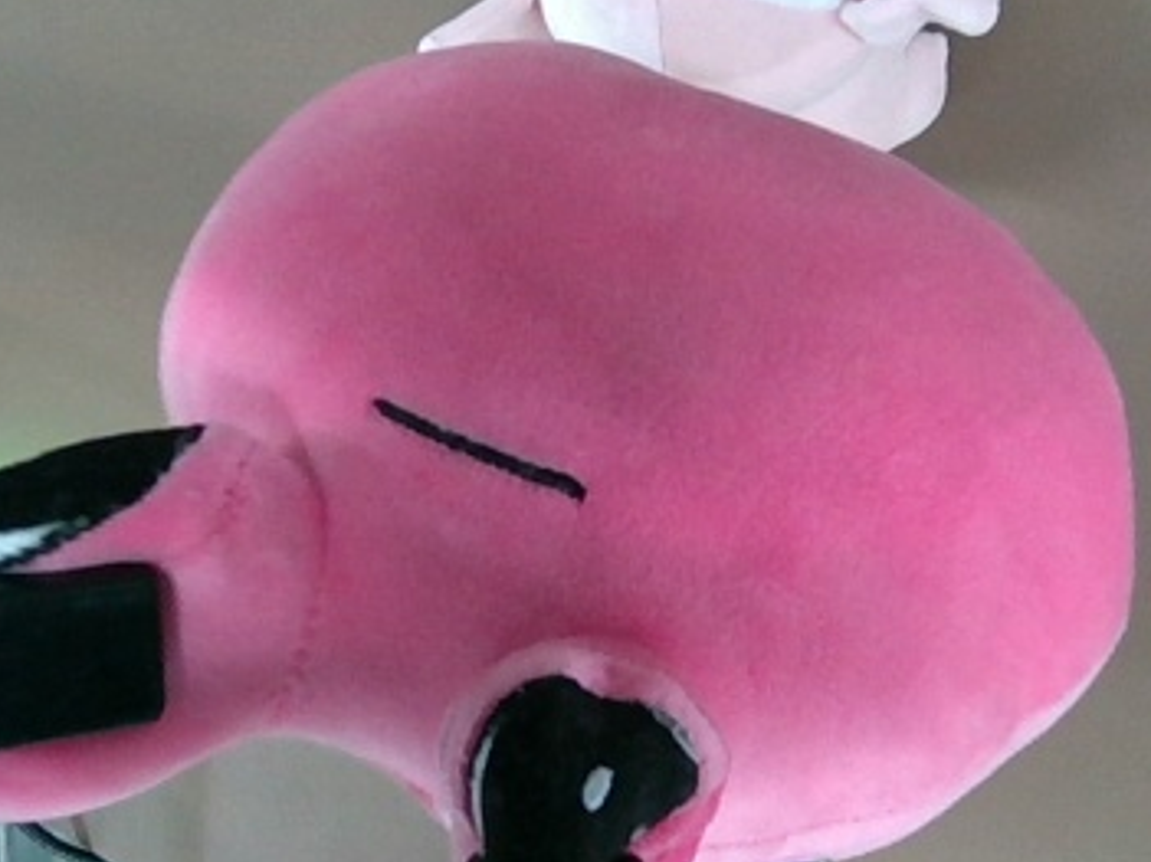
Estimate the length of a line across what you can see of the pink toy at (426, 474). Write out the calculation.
Physical size ≈ 13.7 cm
Opposite edges: (196, 243), (808, 859)
Size in the image = sqrt((808 - 196)^2 + (859 - 243)^2) = 868 px
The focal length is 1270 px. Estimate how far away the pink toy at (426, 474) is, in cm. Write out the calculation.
Distance from the camera = focal length * physical size / size in the image = 1270 * 13.7 / 868 = 20.0 cm
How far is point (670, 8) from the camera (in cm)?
34.0
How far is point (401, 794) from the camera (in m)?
0.759
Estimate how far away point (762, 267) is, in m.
0.208
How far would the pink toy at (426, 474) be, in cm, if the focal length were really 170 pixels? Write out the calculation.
Distance from the camera = focal length * physical size / size in the image = 170 * 13.7 / 868 = 2.7 cm
